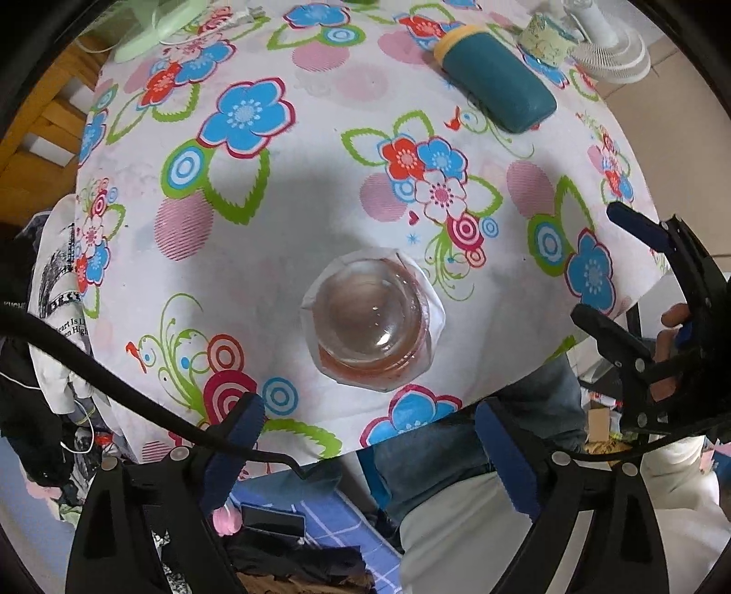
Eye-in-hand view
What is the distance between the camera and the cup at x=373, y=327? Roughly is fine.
Somewhere near 12 centimeters.

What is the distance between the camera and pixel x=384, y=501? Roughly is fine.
Somewhere near 47 centimeters.

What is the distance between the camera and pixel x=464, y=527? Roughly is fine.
Somewhere near 27 centimeters.

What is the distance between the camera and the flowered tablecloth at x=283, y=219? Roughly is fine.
Somewhere near 18 centimeters.

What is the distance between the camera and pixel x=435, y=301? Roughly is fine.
Somewhere near 13 centimeters.

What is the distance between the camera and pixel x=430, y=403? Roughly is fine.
Somewhere near 20 centimeters.

